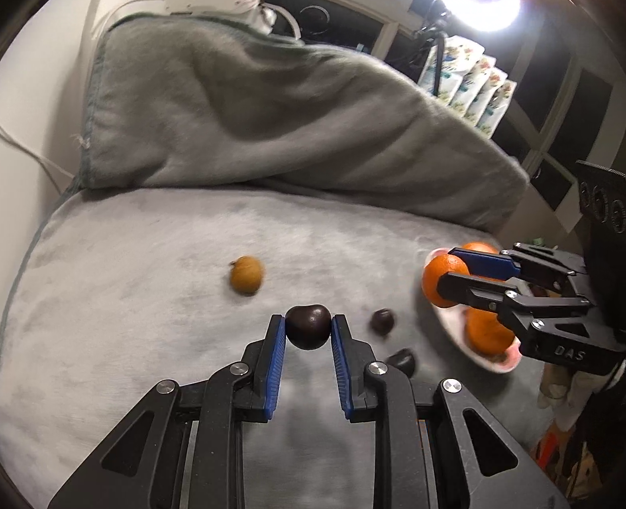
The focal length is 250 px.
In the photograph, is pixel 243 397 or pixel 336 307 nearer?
pixel 243 397

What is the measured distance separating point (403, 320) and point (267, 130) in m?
0.248

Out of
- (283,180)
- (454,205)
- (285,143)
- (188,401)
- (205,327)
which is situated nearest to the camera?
(188,401)

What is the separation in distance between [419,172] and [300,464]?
0.378 m

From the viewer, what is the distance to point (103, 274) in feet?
0.474

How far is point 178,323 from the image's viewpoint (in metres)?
0.149

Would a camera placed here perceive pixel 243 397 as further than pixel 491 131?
No

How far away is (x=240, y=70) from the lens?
18.0 cm

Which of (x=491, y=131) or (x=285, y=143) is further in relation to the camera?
(x=491, y=131)

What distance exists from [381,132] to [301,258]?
0.187 m

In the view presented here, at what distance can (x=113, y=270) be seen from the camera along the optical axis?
0.497ft

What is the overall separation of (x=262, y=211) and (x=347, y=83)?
179 millimetres

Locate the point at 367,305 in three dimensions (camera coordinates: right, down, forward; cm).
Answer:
(5.1, 4.7, 22.1)

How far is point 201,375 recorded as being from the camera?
5.15 inches

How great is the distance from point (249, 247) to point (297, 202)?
0.103 meters

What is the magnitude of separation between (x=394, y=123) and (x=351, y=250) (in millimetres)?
171

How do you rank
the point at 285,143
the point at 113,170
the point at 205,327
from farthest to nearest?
the point at 285,143, the point at 113,170, the point at 205,327

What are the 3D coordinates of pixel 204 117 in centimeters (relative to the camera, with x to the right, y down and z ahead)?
(-11.7, -15.0, 21.7)

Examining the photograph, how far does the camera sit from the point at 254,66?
0.176 metres

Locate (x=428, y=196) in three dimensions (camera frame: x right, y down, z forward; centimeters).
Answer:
(20.2, -10.3, 38.8)

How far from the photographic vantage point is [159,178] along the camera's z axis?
226 mm

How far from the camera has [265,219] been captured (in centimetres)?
25.5

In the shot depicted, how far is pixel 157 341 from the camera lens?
0.133 m
